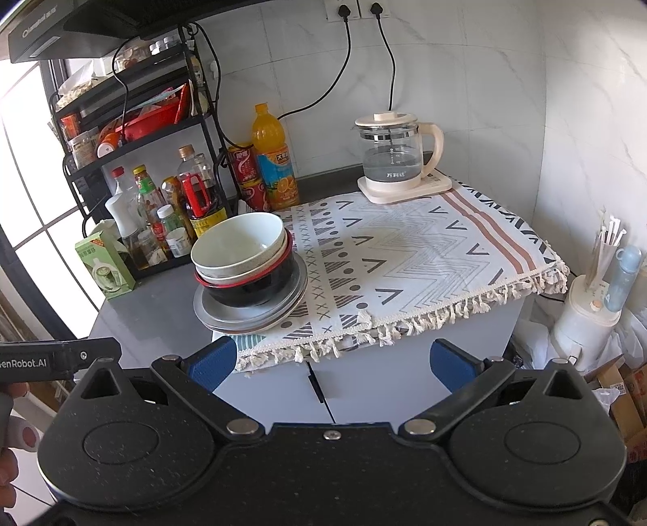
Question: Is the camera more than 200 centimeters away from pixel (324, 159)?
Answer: no

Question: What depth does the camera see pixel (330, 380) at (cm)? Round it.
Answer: approximately 56 centimeters

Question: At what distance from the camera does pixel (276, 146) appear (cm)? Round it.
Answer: approximately 68 centimeters

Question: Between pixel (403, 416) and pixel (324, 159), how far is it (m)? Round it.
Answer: approximately 0.76 meters

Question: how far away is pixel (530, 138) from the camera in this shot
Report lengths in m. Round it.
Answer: approximately 0.89 meters

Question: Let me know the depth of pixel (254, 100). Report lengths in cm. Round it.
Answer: approximately 67 centimeters

